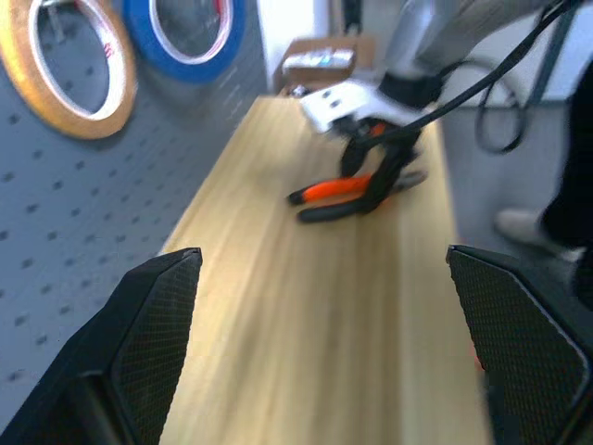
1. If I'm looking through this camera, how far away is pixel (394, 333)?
29.8 cm
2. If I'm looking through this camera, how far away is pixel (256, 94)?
61.5 cm
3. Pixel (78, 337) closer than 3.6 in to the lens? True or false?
True
